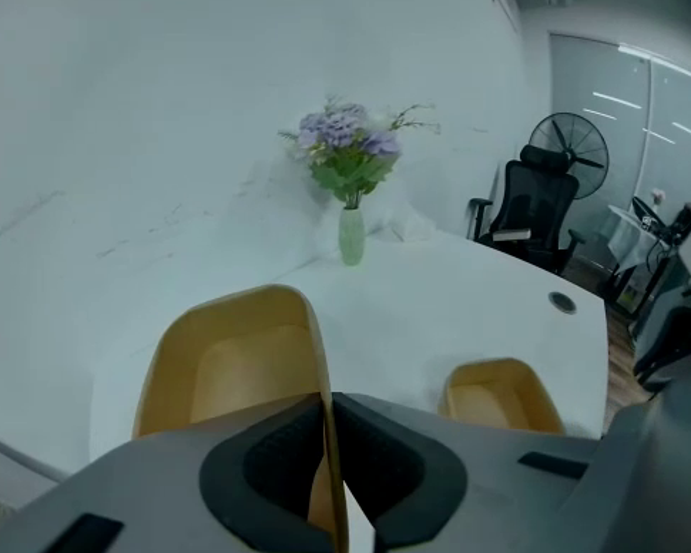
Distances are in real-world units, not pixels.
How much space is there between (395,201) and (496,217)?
120.8 cm

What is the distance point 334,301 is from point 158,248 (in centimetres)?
32.7

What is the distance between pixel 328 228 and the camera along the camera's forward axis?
53.1cm

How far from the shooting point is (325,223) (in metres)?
0.52

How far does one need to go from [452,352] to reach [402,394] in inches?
4.18

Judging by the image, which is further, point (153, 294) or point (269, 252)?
point (269, 252)

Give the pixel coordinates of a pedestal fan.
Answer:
(577, 153)

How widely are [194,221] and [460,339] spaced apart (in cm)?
48.5

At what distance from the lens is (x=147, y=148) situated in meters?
0.22

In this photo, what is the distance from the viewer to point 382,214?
0.66 m

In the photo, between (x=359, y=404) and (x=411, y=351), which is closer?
(x=359, y=404)

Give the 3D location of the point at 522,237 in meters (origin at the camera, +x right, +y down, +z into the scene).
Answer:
(1.064, -0.245, 1.117)

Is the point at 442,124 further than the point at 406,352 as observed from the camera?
Yes

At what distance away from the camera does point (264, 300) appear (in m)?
0.16

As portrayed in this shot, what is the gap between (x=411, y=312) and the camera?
14.65 inches

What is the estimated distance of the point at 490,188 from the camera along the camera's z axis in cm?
146.2

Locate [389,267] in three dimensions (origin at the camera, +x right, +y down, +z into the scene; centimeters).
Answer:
(10.1, -2.2, 49.3)

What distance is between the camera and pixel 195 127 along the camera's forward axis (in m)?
0.26
